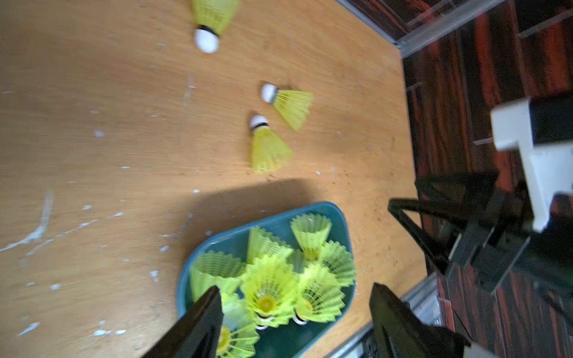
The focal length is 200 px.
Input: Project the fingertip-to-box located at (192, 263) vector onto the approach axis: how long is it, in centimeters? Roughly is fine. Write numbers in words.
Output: Eight centimetres
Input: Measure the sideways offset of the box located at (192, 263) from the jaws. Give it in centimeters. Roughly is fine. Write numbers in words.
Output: Left by ten centimetres
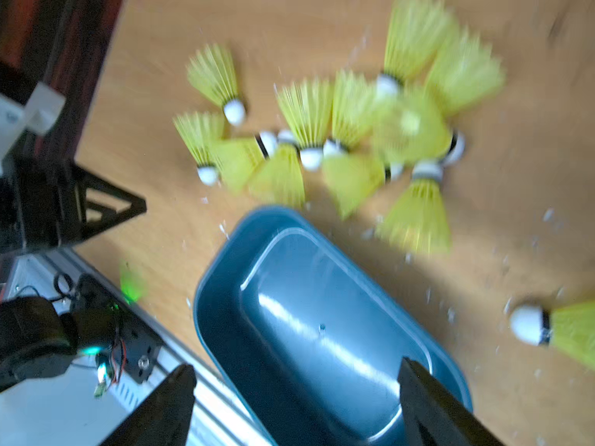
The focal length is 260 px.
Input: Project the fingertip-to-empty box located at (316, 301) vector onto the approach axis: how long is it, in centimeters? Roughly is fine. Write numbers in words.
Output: Sixteen centimetres
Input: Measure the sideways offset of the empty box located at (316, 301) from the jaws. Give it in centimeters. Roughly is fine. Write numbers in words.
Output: Right by three centimetres
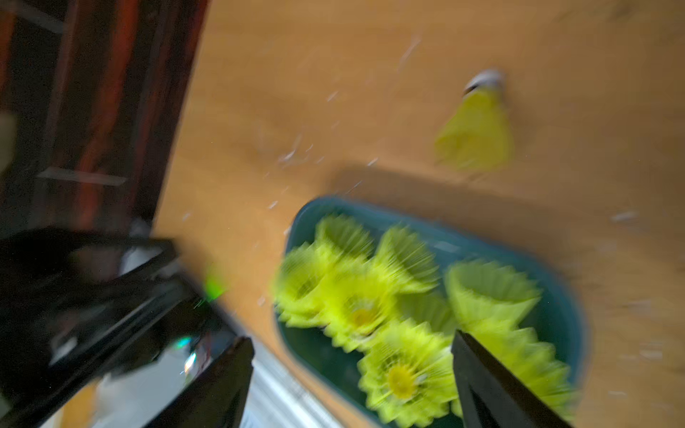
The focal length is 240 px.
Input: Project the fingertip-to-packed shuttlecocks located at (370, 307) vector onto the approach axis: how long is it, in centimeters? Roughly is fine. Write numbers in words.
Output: Ten centimetres
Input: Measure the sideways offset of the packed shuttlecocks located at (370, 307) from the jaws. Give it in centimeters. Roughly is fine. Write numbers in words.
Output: Right by two centimetres
